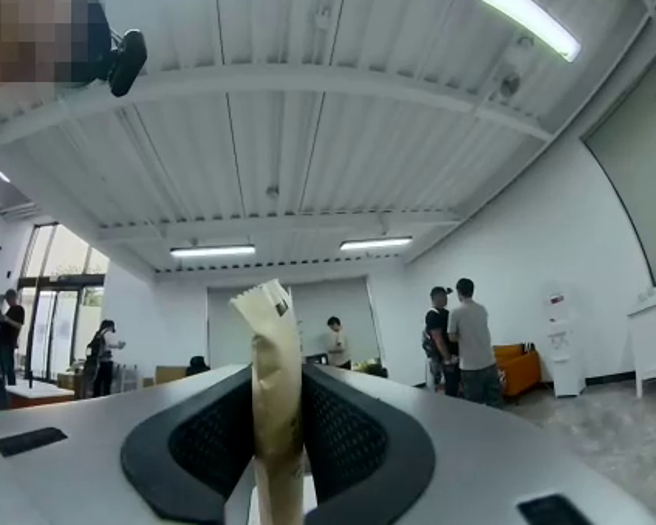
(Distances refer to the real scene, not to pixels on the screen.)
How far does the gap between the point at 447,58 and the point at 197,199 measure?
2754mm

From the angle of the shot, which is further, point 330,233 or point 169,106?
point 330,233

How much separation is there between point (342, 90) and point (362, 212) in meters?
2.020

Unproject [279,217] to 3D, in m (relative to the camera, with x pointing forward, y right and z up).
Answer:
(2.989, -0.635, 0.594)

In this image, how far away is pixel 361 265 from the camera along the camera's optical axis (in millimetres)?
5078

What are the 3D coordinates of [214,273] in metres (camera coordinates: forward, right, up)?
(4.328, -2.277, -0.241)

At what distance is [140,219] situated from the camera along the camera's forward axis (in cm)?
236.6

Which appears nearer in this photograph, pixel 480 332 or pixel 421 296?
pixel 480 332

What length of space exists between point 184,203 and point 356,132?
2038mm

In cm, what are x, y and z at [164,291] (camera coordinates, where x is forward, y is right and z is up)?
(393.7, -322.6, -63.7)

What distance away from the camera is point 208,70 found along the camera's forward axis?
1.082 m

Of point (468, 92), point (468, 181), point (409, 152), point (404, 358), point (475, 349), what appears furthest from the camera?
point (404, 358)

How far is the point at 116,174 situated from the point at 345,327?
14.884 ft

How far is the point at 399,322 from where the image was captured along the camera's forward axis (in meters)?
4.828

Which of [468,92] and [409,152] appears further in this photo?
[409,152]

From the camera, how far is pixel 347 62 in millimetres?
1324

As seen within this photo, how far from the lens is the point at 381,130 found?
1976mm

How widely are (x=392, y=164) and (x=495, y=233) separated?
6.742 ft

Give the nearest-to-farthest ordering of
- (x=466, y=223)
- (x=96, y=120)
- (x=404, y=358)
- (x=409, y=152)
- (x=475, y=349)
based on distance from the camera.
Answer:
1. (x=96, y=120)
2. (x=475, y=349)
3. (x=409, y=152)
4. (x=466, y=223)
5. (x=404, y=358)

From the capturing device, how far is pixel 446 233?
4.015m

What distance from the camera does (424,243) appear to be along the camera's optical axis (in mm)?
4553

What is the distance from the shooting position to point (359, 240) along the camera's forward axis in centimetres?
342.5

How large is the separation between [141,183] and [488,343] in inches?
150.72
